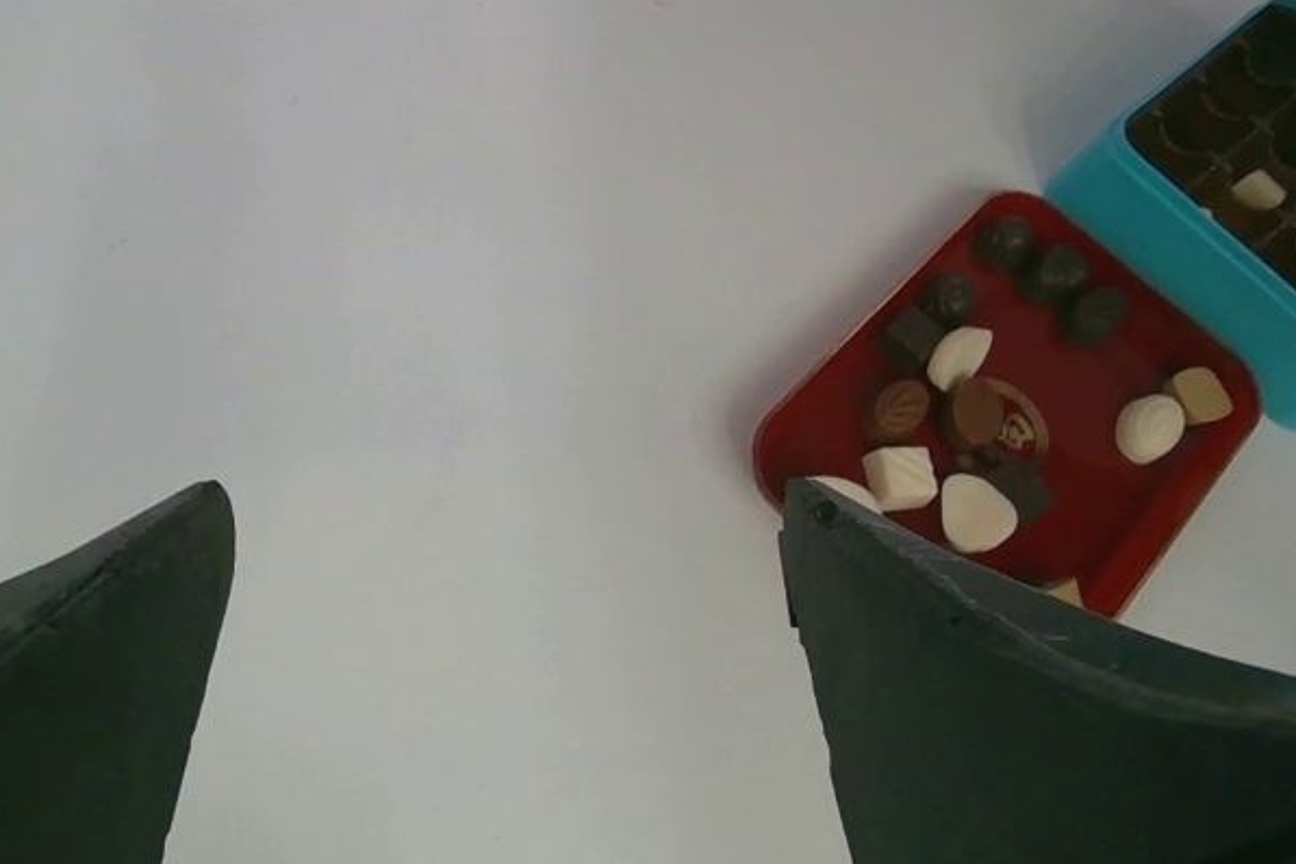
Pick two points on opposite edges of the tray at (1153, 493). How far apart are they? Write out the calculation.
Physical span ≈ 16.7 cm
Opposite edges: (868, 318), (1159, 556)
Apparent span = √((1159 - 868)² + (556 - 318)²) = 376 px
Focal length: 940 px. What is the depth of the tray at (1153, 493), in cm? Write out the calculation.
Distance = focal length · physical span / apparent span = 940 · 16.7 / 376 = 41.8 cm
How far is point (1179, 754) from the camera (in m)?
0.060
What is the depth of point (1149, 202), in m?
0.458
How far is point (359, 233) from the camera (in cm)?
45.0
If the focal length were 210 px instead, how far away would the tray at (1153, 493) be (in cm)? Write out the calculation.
Distance = focal length · physical span / apparent span = 210 · 16.7 / 376 = 9.3 cm
